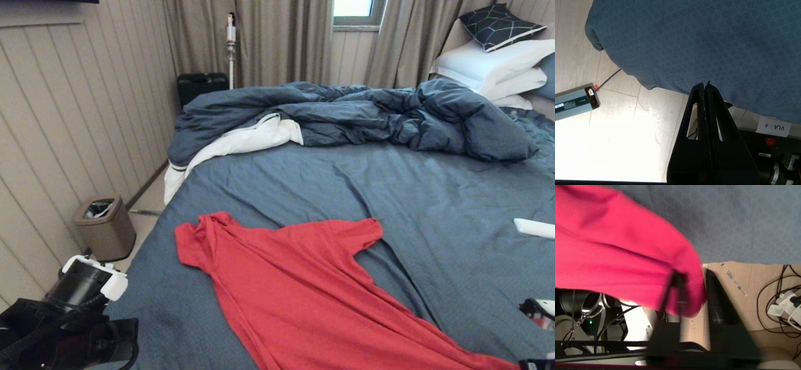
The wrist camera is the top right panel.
[request] Looking at this photo, is the grey box at (570, 104) or the surface at (628, 32) farther from where the picture was taken?
A. the surface at (628, 32)
B. the grey box at (570, 104)
[reply] B.
[request] Quick one: depth of the surface at (767, 101)?
A. 0.126 m
B. 0.074 m
C. 0.215 m
D. 0.043 m
[reply] C.
[request] What distance is the surface at (651, 93) from the camera at?
A. 1.458 m
B. 5.774 m
C. 2.902 m
D. 0.733 m
[reply] D.
[request] Estimate the camera's range to the surface at (576, 71).
A. 0.351 m
B. 0.760 m
[reply] B.
[request] Can you estimate how far the surface at (767, 101) is from the grey box at (570, 104)?
A. 1.555 m
B. 0.795 m
C. 0.208 m
D. 0.406 m
[reply] B.
[request] Estimate the depth separation of the surface at (574, 61) relative to the surface at (754, 50).
A. 0.583 m
B. 0.194 m
C. 0.337 m
[reply] A.
[request] The surface at (785, 85) is how far from the camera?
A. 0.181 m
B. 0.365 m
[reply] A.
[request] What's the straight distance from the surface at (651, 93) over to the surface at (576, 71)?
A. 0.652 m
B. 0.338 m
[reply] B.
